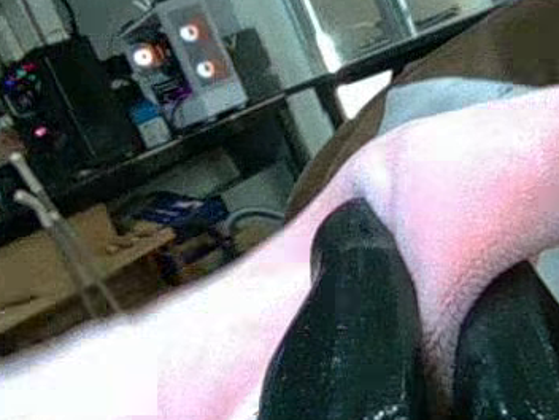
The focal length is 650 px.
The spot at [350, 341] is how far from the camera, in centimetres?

6.2

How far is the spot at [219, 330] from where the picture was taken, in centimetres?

12.0

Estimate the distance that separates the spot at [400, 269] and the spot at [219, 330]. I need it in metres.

0.058

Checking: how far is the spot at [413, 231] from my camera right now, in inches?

2.8

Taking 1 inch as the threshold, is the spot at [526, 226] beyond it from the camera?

yes

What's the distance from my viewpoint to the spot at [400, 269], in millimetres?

69

